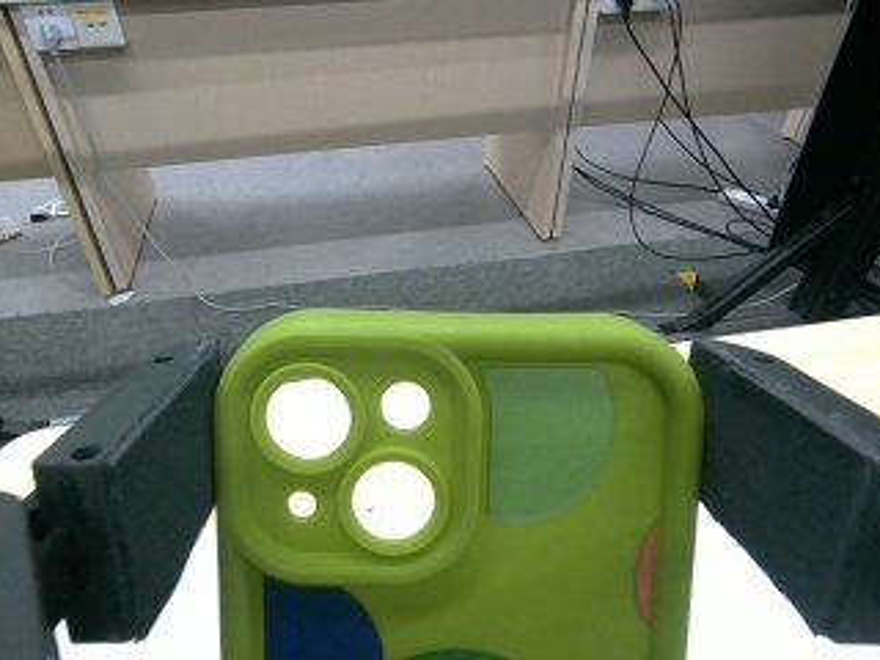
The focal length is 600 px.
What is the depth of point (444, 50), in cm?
134.4
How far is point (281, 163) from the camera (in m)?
2.16
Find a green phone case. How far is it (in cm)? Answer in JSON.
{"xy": [455, 507], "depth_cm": 8.1}
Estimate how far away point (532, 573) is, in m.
0.08
